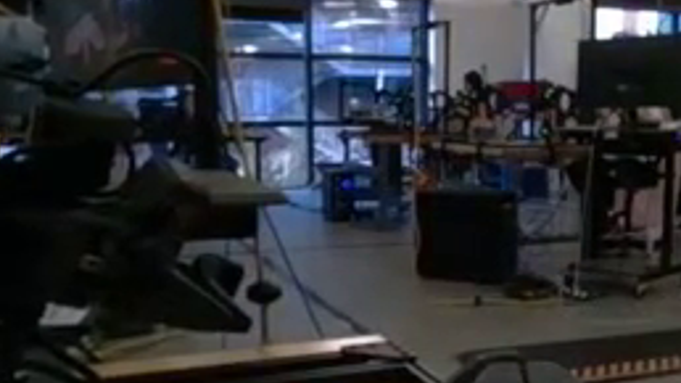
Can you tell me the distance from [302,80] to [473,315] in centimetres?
248.0

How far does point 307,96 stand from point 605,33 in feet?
6.786

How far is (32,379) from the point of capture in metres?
0.773

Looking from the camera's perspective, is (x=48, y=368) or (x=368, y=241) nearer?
(x=48, y=368)

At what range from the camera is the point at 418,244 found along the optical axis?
4985 mm

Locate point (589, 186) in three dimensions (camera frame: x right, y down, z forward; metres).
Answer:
(1.433, -0.028, 4.816)

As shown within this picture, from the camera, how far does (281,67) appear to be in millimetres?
5995

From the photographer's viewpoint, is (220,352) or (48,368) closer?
(48,368)

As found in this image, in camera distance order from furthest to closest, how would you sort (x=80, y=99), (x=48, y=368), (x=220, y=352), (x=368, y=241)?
(x=368, y=241)
(x=220, y=352)
(x=48, y=368)
(x=80, y=99)

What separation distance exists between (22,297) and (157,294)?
15.7 centimetres

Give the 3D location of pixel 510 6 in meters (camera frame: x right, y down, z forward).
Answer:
(1.172, -1.255, 5.869)

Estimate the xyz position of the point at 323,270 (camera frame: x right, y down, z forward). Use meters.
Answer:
(-0.087, 0.461, 4.961)

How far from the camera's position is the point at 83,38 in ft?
4.813

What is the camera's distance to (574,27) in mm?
5766

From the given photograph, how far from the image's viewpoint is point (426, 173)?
5619 mm

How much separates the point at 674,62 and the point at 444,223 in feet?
5.201

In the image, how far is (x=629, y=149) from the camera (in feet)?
15.627

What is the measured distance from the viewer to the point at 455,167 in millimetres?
5639

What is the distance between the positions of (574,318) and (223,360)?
3449 mm

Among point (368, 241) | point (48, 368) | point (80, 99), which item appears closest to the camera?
point (80, 99)

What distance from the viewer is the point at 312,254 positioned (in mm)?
5228

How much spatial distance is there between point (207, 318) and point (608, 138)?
448.4 centimetres
